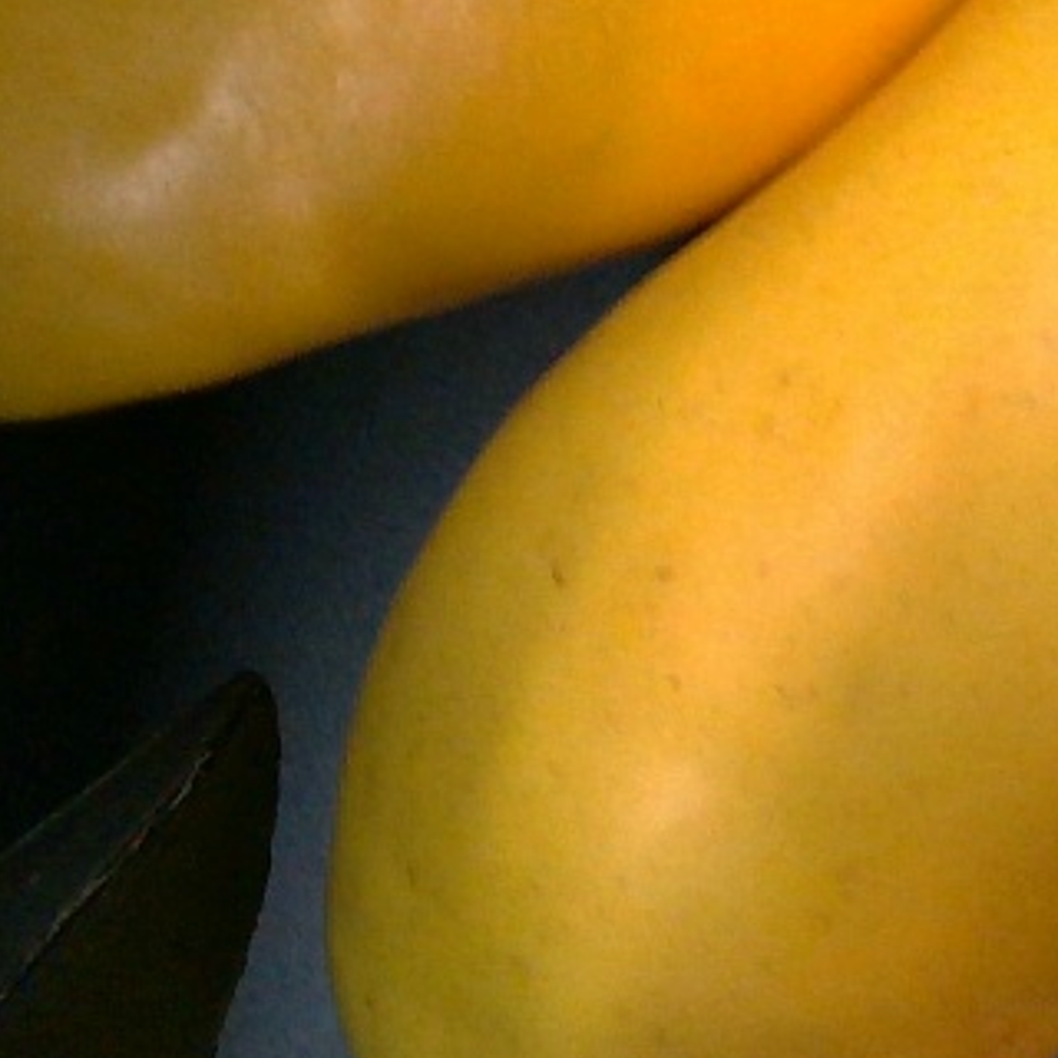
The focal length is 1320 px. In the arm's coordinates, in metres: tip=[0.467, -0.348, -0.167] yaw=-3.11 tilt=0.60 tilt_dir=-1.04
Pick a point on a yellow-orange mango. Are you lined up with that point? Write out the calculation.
Yellow-orange mango: pixel (1010, 520)
Going straight down, the gripper lands at: (811, 731)
Gap right in the image ≈ 0.017 m
Gap up in the image ≈ 0.018 m
Image right, in the arm's axes = (cos(yaw), sin(yaw)) = (cos(-3.11), sin(-3.11)) = (-1.000, -0.032)
Image up, in the arm's axes = (-sin(yaw), cos(yaw)) = (0.032, -1.000)
Move = gap right × image right + gap up × image up = 0.017 × (-1.000, -0.032) + 0.018 × (0.032, -1.000) = (-0.016, -0.019) m
New position = tip + move = (0.467, -0.348) + (-0.016, -0.019) = (0.451, -0.367) m
Length of the move = √((-0.016)² + (-0.019)²) = 0.025 m
Lined up (within 0.02 m)? 0.025 ≥ 0.02, so no
